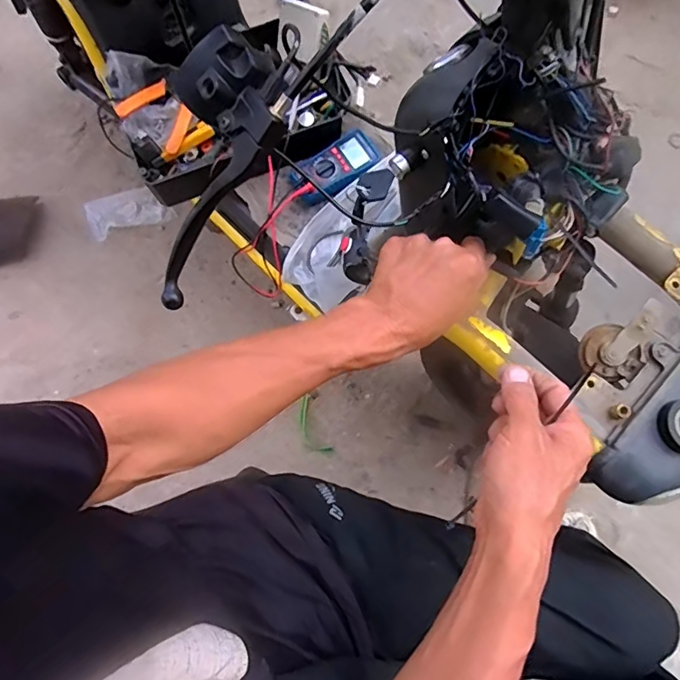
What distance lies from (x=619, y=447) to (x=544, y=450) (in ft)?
0.674

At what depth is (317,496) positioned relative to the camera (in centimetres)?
49.7

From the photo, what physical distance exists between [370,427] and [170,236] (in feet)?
2.063

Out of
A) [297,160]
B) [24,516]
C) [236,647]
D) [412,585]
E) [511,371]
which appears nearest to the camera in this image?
[24,516]

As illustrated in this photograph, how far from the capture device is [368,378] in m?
1.102

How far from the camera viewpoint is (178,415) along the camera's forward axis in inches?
14.81

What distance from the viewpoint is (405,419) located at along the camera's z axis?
107.7cm

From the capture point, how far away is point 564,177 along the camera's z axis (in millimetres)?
429

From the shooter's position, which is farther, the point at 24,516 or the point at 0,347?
the point at 0,347

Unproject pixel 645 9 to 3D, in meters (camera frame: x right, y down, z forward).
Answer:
(0.834, -0.903, 1.382)

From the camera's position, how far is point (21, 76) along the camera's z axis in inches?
48.91

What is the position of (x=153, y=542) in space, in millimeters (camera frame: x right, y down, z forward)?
(-134, 145, 362)

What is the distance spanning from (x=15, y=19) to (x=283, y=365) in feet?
4.692

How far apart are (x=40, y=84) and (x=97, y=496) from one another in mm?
1265

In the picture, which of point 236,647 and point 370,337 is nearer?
point 236,647

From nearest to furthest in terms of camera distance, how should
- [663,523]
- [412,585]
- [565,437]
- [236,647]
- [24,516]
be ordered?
[24,516], [236,647], [565,437], [412,585], [663,523]

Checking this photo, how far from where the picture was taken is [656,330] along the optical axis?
0.542 meters

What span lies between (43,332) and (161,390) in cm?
87.9

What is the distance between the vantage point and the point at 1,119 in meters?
1.208

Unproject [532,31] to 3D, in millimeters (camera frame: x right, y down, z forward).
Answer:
(134, -215, 352)

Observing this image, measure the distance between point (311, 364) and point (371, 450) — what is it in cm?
68.5

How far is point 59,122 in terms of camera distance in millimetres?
1228

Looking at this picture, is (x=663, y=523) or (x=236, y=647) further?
(x=663, y=523)
